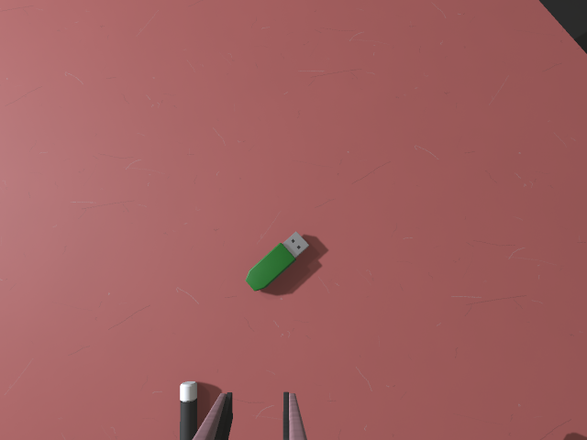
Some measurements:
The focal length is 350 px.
Q: Still short of the USB stick @ column 276, row 262 after the jaws advance 4.6 centimetres straight ahead?
A: Yes.
Q: Operator check: the spot at pixel column 188, row 379 left or right of TCP? Reply in plain English.
A: Hmm, left.
Q: What is the remaining forward travel for the fingers to reach the spot at pixel column 570, row 342? Reply in plain English.
A: Roughly 7 centimetres ahead of the tips.
Q: In the wrist camera's image, what's the vertical gap between the USB stick @ column 276, row 262 and the gripper's pointing direction? Reply in plain English.
A: 3 centimetres up relative to the gripper axis.
Q: The spot at pixel column 471, row 282: still ahead of the fingertips after they advance 4.6 centimetres in the direction they face?
A: Yes.
